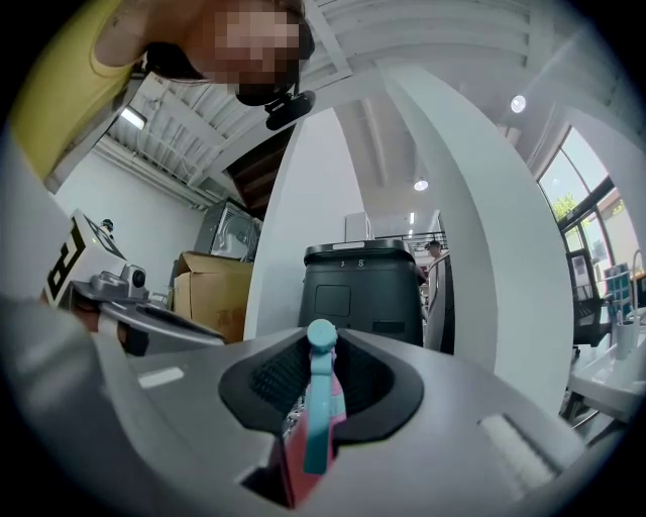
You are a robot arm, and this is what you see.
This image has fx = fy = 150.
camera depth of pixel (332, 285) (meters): 0.626
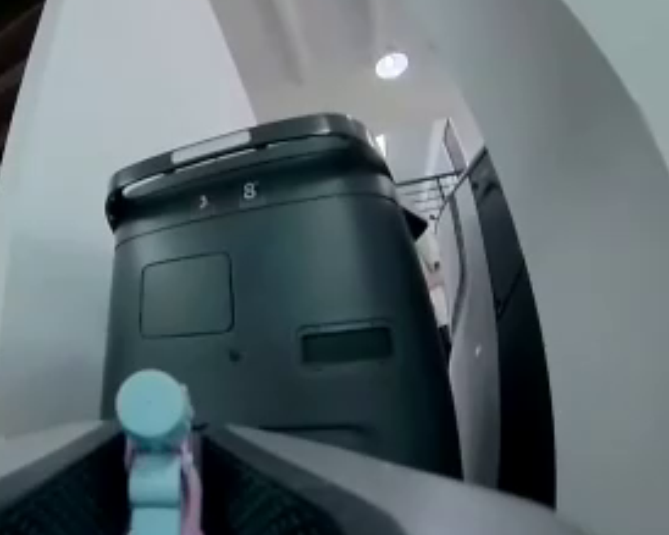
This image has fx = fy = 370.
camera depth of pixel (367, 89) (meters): 5.992
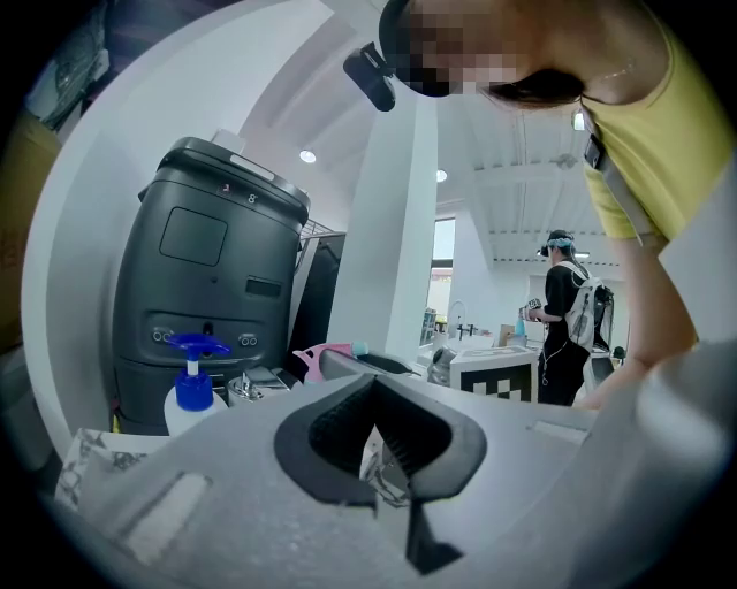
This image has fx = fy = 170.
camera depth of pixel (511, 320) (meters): 4.169
